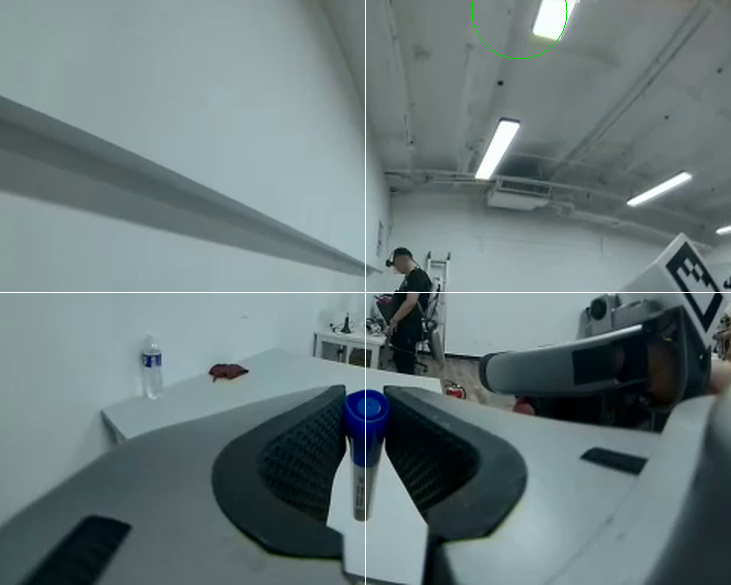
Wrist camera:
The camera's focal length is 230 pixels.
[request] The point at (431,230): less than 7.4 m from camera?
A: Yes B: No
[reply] A: Yes
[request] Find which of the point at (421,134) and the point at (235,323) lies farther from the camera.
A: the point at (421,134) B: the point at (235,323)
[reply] A: the point at (421,134)
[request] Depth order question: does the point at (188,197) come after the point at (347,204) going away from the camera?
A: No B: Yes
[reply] A: No
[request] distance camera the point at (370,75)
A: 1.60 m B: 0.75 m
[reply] A: 1.60 m
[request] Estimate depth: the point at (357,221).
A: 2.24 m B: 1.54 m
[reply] A: 2.24 m
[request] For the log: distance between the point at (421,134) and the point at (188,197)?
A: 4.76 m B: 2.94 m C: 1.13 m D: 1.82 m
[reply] B: 2.94 m
